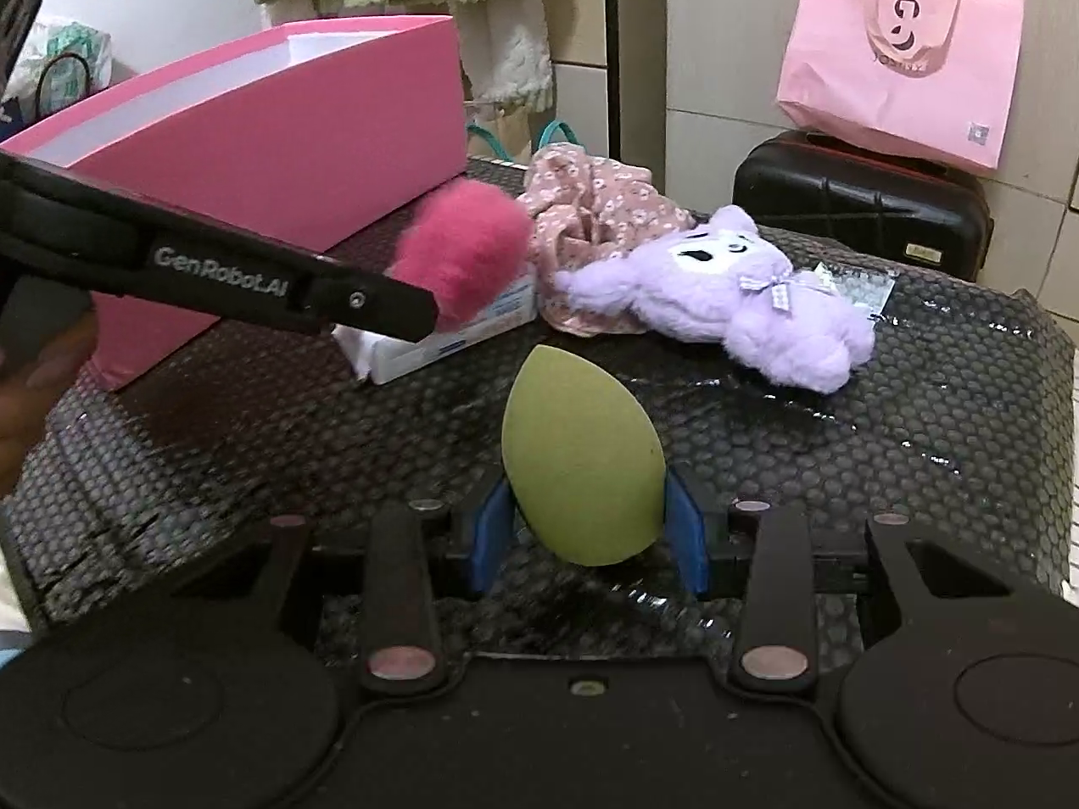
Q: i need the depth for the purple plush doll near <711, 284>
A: Approximately 23.3 cm.
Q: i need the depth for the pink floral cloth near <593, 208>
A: Approximately 29.9 cm.
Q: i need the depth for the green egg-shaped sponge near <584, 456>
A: Approximately 13.3 cm.
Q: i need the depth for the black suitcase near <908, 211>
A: Approximately 70.3 cm.
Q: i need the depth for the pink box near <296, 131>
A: Approximately 29.5 cm.
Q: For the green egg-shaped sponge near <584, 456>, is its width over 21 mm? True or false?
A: True.
